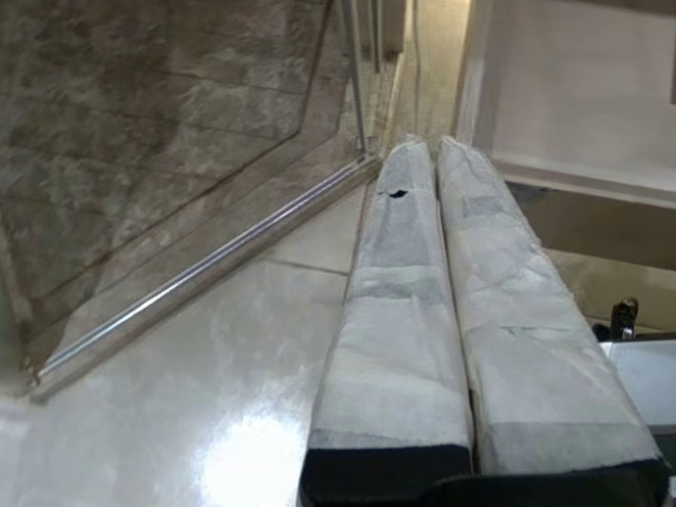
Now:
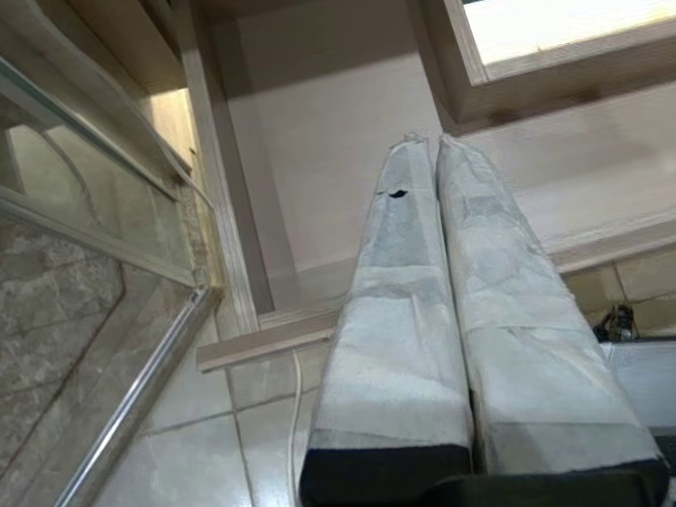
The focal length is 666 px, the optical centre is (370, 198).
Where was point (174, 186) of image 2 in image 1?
[383, 59]
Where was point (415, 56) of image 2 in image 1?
[673, 21]
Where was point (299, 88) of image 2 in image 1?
[557, 4]
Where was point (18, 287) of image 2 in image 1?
[213, 88]
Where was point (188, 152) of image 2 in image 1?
[406, 36]
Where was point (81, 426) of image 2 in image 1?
[218, 226]
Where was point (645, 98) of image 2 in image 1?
out of view
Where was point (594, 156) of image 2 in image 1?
out of view
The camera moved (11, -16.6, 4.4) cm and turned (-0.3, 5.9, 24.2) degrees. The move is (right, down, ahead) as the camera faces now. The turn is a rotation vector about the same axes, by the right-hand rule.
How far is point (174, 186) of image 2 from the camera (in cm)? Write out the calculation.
Same point in image 1: (383, 59)
Lens distortion: small
Without the rotation = (383, 59) rotated by (0.3, -5.9, -24.2) degrees = (257, 76)
Disparity in y = 76 - 186 = -110 px
Pixels from centre = 76 - 198 = -122 px
Depth = (focal length × move down - pixels from centre × move ahead) / disparity = (666 × (-16.6) - (-122) × 4.4) / (-110) = (-11055.6 - (-536.8)) / (-110) = -10518.8 / (-110) = 95.6 cm
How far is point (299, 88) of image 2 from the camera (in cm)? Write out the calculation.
Same point in image 1: (557, 4)
Lens distortion: small
Without the rotation = (557, 4) rotated by (0.3, -5.9, -24.2) degrees = (393, -41)
Disparity in y = -41 - 88 = -129 px
Pixels from centre = -41 - 198 = -239 px
Depth = (focal length × move down - pixels from centre × move ahead) / disparity = (666 × (-16.6) - (-239) × 4.4) / (-129) = (-11055.6 - (-1051.6)) / (-129) = -10004 / (-129) = 77.6 cm
